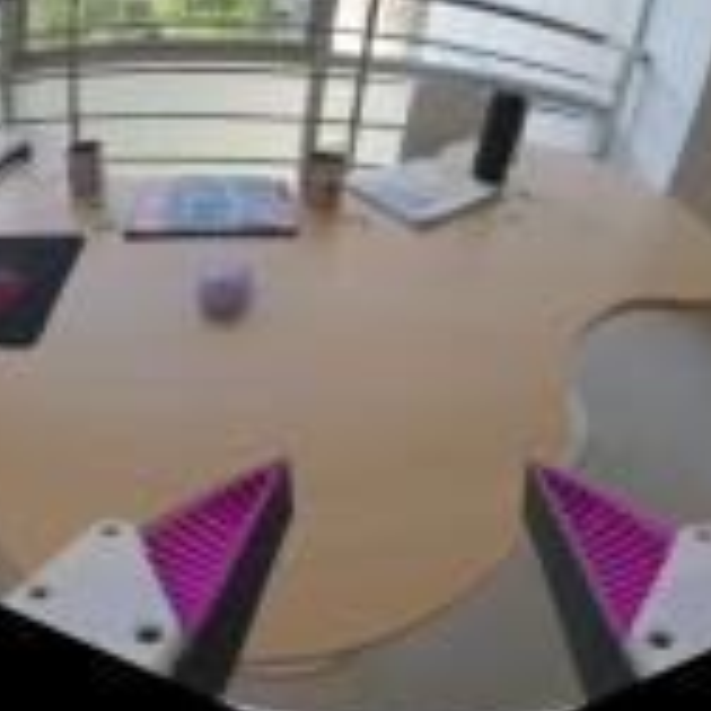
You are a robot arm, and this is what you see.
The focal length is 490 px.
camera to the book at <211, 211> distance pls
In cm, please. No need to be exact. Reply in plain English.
Around 75 cm.

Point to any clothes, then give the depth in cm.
This photo doesn't show any clothes.

